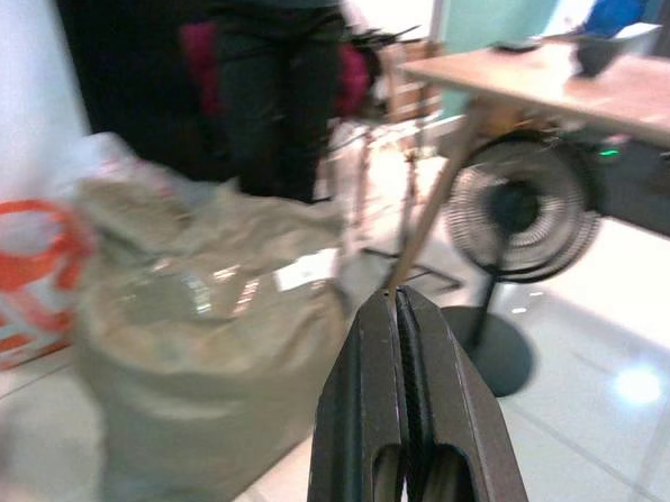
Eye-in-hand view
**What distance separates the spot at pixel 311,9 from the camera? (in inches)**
roughly 38.1 inches

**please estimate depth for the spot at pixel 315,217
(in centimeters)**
roughly 104.9 centimeters

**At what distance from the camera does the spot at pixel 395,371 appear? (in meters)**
roughly 0.079 meters

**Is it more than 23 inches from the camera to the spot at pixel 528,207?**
yes

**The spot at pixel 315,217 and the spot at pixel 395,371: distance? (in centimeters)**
roughly 97.7 centimeters

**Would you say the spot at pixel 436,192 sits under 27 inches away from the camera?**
no

